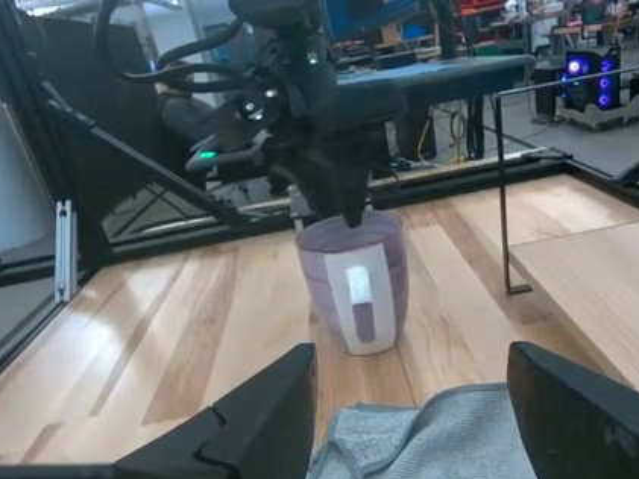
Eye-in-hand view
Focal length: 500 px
the grey cloth near <422, 478> approach-axis distance ahead of gripper - 11.7 cm
the grey cloth near <422, 478> L/R of the gripper - Right
